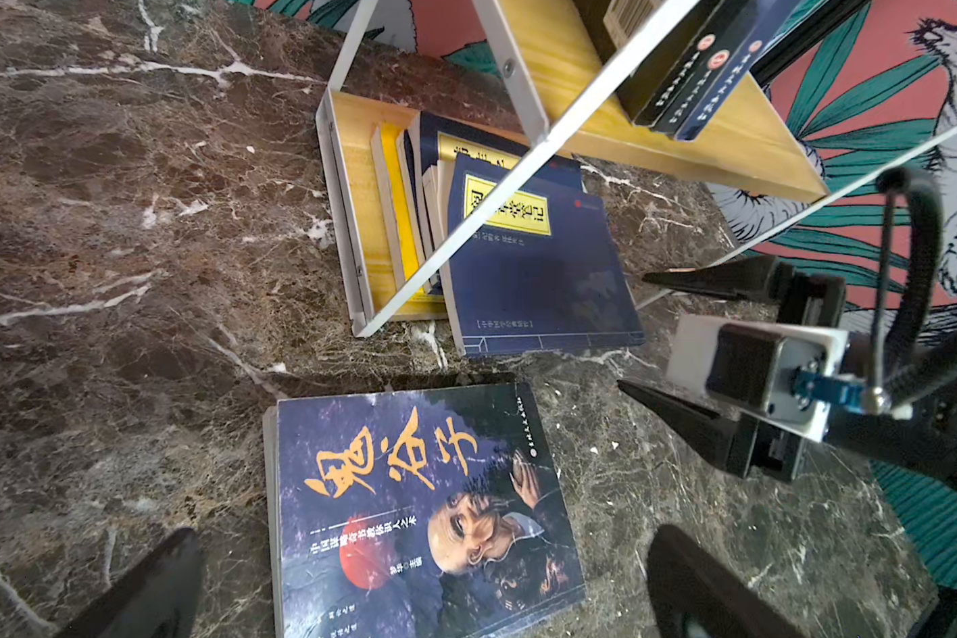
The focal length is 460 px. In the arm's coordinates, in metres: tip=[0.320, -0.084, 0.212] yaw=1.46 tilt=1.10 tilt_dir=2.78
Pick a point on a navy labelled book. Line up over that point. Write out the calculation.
Navy labelled book: pixel (419, 522)
Going straight down, the gripper lands at: (251, 589)
Offset right in the image ≈ 0.091 m
Offset up in the image ≈ 0.033 m
Image right, in the arm's axes = (cos(yaw), sin(yaw)) = (cos(1.46), sin(1.46)) = (0.111, 0.994)
Image up, in the arm's axes = (-sin(yaw), cos(yaw)) = (-0.994, 0.111)
Move = offset right * image right + offset up * image up = 0.091 * (0.111, 0.994) + 0.033 * (-0.994, 0.111) = (-0.023, 0.094) m
New position = tip + move = (0.320, -0.084) + (-0.023, 0.094) = (0.297, 0.010) m
Distance to move = sqrt((-0.023)^2 + 0.094^2) = 0.097 m
Lined up already (within 0.02 m)? 0.097 >= 0.02, so no
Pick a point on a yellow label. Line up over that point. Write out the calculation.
Yellow label: pixel (523, 215)
Going straight down, the gripper lands at: (251, 589)
Offset right in the image ≈ 0.150 m
Offset up in the image ≈ 0.235 m
Image right, in the arm's axes = (cos(yaw), sin(yaw)) = (cos(1.46), sin(1.46)) = (0.111, 0.994)
Image up, in the arm's axes = (-sin(yaw), cos(yaw)) = (-0.994, 0.111)
Move = offset right * image right + offset up * image up = 0.150 * (0.111, 0.994) + 0.235 * (-0.994, 0.111) = (-0.217, 0.175) m
New position = tip + move = (0.320, -0.084) + (-0.217, 0.175) = (0.103, 0.091) m
Distance to move = sqrt((-0.217)^2 + 0.175^2) = 0.279 m
Lined up already (within 0.02 m)? 0.279 >= 0.02, so no
